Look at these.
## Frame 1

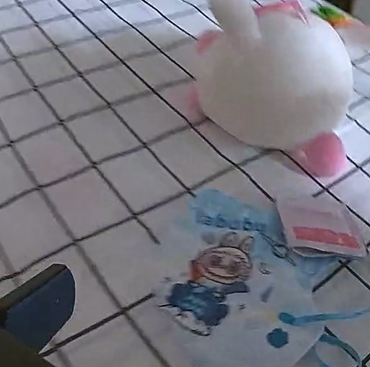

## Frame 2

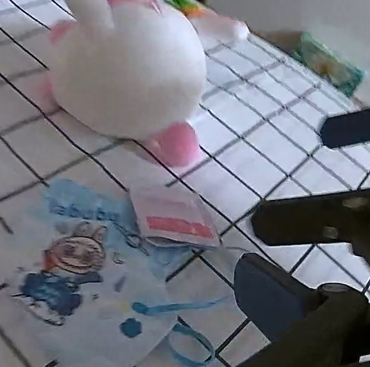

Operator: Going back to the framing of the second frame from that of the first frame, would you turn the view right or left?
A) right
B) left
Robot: A) right
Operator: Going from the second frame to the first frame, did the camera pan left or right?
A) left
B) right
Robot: A) left
